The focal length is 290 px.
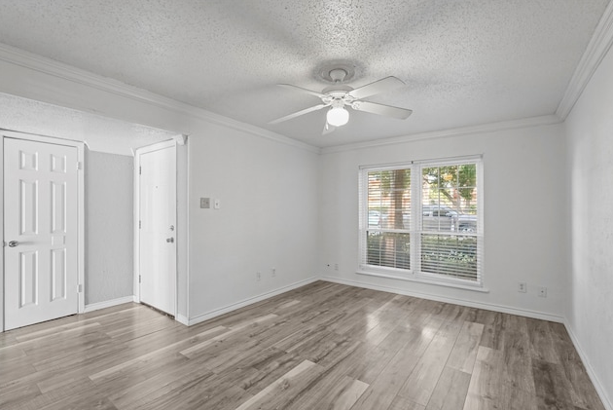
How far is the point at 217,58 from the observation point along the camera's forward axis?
2.28m

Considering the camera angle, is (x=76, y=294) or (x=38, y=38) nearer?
(x=38, y=38)

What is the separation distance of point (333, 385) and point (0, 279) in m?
3.67

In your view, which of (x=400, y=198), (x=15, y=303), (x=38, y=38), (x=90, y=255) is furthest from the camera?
(x=400, y=198)

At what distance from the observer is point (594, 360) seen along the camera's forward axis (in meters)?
2.27

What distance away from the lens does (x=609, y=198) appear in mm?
1962

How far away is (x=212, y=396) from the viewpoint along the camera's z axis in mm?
2093

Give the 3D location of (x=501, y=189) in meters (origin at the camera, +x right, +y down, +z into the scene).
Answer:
(2.59, -0.21, 3.87)

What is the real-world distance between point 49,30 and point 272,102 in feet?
6.04

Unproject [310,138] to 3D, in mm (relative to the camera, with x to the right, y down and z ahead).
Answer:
(74, -1088, 4824)

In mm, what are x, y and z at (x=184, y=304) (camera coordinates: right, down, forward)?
(-1430, 1164, 3433)

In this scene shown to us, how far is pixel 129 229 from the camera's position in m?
4.29

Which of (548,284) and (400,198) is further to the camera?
(400,198)

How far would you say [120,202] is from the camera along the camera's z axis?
4.22 metres

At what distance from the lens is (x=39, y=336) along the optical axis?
10.0 ft

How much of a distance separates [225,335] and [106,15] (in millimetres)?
2862

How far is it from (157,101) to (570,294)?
16.0 ft

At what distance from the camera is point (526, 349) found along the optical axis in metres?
2.80

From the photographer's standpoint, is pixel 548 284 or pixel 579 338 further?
pixel 548 284

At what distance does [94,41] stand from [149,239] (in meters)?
2.65

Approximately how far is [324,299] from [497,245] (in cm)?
248

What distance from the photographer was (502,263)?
3861 mm

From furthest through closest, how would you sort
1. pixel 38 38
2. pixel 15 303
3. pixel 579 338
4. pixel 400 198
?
pixel 400 198 > pixel 15 303 > pixel 579 338 > pixel 38 38
